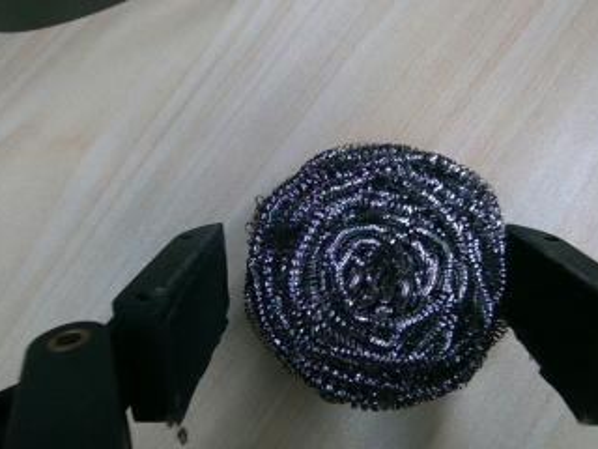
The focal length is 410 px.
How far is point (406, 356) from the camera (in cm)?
8.2
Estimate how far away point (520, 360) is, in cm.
11.5
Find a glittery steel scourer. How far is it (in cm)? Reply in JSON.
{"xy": [378, 266], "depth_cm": 8.2}
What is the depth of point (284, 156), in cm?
12.4
